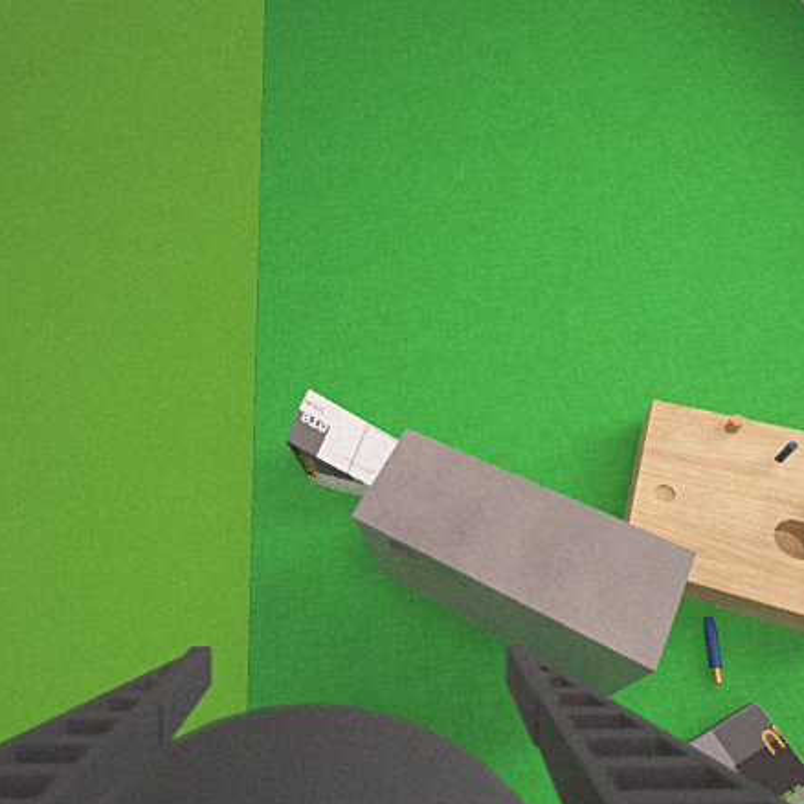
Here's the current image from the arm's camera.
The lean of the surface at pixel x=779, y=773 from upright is 90 degrees.
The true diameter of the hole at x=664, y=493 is 1.5 cm.
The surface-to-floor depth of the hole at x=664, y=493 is 0.4 cm.
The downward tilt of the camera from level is 56 degrees.
